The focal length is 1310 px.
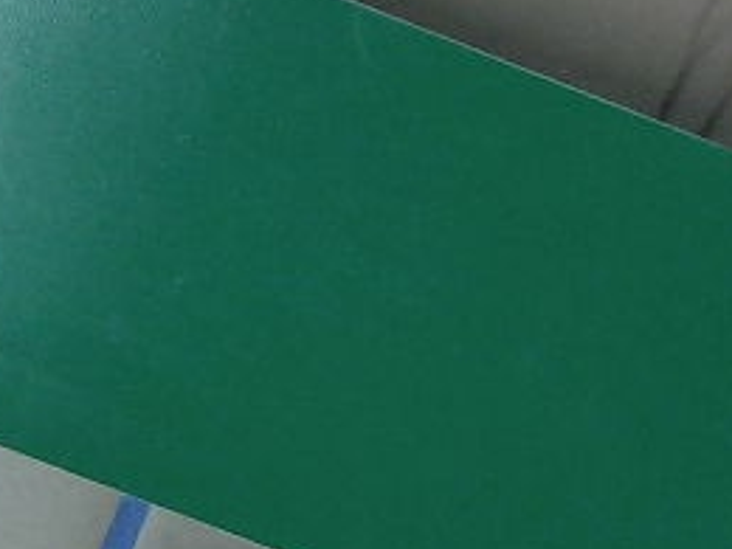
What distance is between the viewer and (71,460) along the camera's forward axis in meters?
0.360

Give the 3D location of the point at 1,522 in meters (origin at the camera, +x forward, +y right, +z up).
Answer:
(0.440, -0.122, -0.083)

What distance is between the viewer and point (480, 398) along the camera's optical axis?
0.354 m

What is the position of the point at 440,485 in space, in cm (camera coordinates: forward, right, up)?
(35.8, 2.0, -5.8)

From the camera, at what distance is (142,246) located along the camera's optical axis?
0.352 meters

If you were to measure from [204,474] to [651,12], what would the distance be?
0.645 ft

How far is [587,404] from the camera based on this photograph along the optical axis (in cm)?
35.3

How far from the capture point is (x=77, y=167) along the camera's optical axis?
1.146ft

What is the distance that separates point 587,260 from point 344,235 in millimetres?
65

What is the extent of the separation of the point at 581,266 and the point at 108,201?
12.7 cm

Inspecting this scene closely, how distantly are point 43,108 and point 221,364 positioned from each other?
8.3cm

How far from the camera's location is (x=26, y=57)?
0.346 meters

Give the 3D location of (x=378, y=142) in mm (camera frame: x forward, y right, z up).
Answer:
(345, 3, 35)

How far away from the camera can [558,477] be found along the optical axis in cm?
35.6

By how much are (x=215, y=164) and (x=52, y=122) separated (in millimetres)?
45

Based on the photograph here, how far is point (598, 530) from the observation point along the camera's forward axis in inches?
14.10

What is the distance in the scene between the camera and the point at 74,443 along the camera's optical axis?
359 millimetres

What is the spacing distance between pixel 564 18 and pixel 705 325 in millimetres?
114
